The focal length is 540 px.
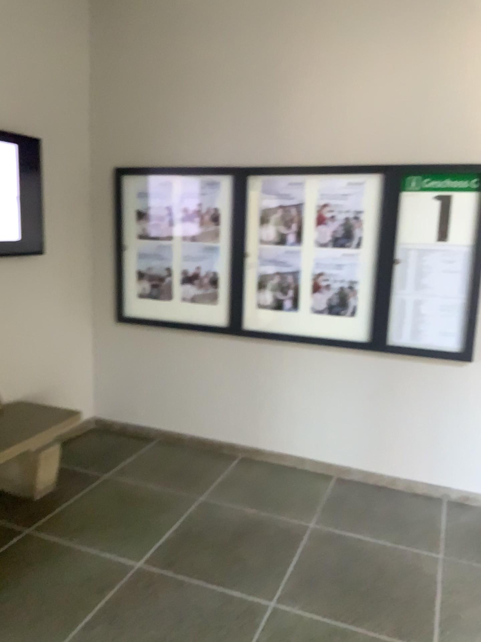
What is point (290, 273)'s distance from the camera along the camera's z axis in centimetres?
356

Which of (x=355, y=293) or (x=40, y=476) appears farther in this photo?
(x=355, y=293)

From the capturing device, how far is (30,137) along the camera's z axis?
3.36 meters

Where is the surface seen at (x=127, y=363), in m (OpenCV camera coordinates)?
(-0.86, 0.38, 4.14)

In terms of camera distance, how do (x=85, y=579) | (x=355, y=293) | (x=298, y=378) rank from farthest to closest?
1. (x=298, y=378)
2. (x=355, y=293)
3. (x=85, y=579)

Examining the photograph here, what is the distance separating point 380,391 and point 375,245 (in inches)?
36.3

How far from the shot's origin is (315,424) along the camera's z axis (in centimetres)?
364

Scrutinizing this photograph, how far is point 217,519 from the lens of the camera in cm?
300

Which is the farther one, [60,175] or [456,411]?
[60,175]

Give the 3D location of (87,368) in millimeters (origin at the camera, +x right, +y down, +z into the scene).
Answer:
(-1197, 431, 4254)

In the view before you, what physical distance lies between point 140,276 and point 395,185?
190cm

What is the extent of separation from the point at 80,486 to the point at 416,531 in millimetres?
1972

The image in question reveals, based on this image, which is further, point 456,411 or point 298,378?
point 298,378

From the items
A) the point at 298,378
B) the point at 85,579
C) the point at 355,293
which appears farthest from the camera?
the point at 298,378

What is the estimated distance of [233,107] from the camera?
353cm

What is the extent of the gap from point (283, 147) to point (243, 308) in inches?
42.6

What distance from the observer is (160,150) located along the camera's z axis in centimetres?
377

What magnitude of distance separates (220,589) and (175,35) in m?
3.35

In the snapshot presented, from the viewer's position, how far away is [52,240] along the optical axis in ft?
12.1

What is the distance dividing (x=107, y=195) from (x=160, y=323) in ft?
3.38

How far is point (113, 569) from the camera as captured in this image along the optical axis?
100 inches

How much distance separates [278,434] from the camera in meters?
3.75

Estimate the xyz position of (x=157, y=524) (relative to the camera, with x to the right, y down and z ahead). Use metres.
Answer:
(-0.44, 1.14, 2.93)
